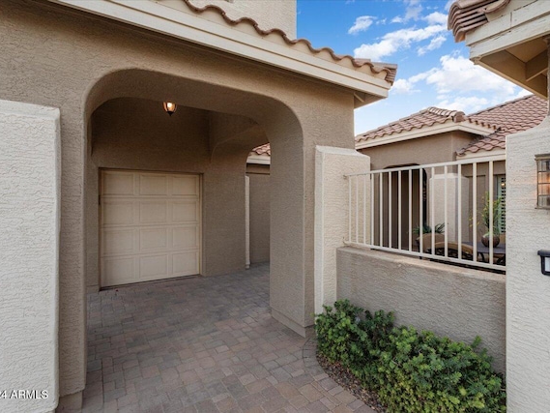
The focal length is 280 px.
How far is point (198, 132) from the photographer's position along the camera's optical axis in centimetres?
875

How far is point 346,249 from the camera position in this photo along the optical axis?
4.77m

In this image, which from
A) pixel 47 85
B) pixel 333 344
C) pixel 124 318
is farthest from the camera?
pixel 124 318

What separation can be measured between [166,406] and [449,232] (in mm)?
8853

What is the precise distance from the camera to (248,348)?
182 inches

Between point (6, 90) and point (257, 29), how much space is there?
295cm

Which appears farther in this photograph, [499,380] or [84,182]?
[84,182]

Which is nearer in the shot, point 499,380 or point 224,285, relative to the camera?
point 499,380

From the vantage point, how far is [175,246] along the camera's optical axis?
29.0 ft

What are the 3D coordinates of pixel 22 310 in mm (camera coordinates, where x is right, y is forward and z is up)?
(-2511, 2962, -1041)

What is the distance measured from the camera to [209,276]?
351 inches

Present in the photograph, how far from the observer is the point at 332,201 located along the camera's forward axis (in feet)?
15.9

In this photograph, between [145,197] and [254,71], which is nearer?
[254,71]

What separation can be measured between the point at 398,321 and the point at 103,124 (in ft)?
26.5

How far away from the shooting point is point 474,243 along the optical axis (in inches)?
120

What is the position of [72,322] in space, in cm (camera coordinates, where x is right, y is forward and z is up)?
(-230, 336, -132)

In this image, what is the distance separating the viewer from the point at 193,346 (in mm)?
4744

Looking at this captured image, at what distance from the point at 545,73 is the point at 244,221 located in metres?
7.87

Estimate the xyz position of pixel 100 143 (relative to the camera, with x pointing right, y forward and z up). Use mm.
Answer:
(-4495, 7549, 1627)

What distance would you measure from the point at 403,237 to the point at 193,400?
1134cm

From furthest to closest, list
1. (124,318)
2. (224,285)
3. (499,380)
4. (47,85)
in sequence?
(224,285), (124,318), (47,85), (499,380)

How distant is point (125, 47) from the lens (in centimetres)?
362

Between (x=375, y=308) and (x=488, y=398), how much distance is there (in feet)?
5.51
